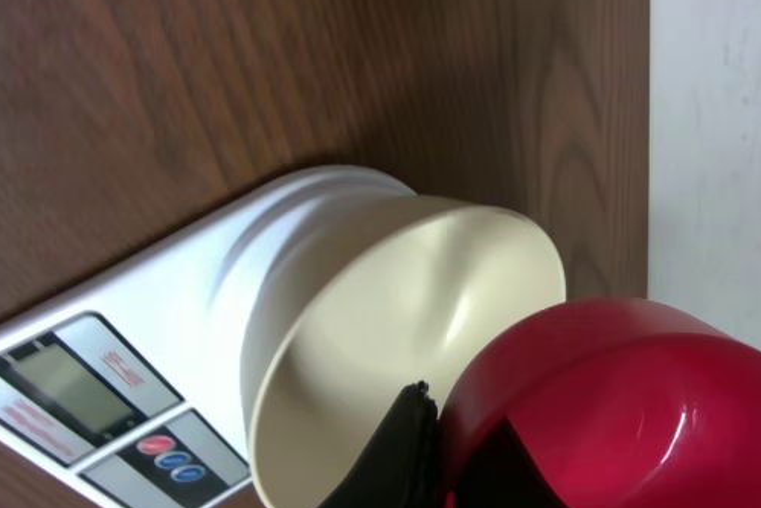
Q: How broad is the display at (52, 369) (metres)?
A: 0.018
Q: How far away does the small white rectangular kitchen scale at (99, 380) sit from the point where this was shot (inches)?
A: 8.4
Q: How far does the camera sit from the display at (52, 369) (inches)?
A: 7.9
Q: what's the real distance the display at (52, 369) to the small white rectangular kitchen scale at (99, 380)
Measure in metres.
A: 0.018
